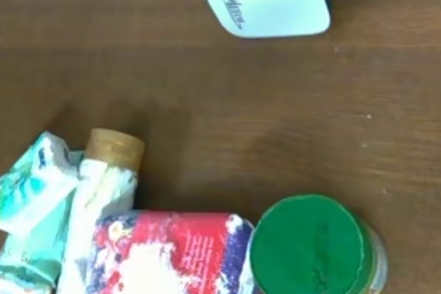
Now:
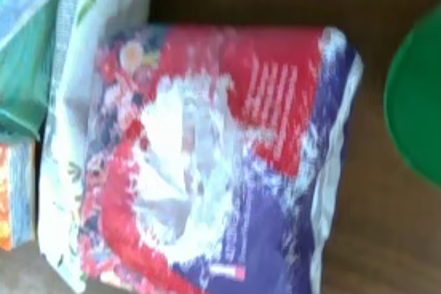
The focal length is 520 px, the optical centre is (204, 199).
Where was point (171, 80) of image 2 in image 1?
[138, 246]
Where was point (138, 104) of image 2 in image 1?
[117, 261]
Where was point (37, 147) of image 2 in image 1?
[52, 293]
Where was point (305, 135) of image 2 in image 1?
[219, 279]
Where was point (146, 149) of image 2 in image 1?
[121, 290]
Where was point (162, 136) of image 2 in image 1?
[131, 282]
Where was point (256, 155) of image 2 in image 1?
[187, 293]
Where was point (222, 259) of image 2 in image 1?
out of view
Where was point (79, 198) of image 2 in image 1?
out of view
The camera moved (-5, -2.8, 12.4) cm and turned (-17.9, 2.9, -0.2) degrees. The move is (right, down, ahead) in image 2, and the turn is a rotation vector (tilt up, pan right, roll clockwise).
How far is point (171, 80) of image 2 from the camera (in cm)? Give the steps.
In image 1: (138, 246)
Lens distortion: small
With the camera's turn undone = (138, 246) rotated by (17.9, -2.9, 0.2) degrees = (109, 81)
Disparity in x = 109 - 171 = -62 px
Pixels from centre = 109 - 204 = -95 px
Depth = (focal length * move right - pixels from centre * move ahead) / disparity = (520 * (-5) - (-95) * 12.4) / (-62) = (-2600 - (-1178)) / (-62) = -1422 / (-62) = 22.9 cm
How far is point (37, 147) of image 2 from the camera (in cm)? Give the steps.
In image 1: (52, 293)
Lens distortion: small
With the camera's turn undone = (52, 293) rotated by (17.9, -2.9, 0.2) degrees = (24, 129)
Disparity in y = 129 - 147 = -18 px
Pixels from centre = 129 - 199 = -70 px
Depth = (focal length * move down - pixels from centre * move ahead) / disparity = (520 * (-2.8) - (-70) * 12.4) / (-18) = (-1456 - (-868)) / (-18) = -588 / (-18) = 32.7 cm
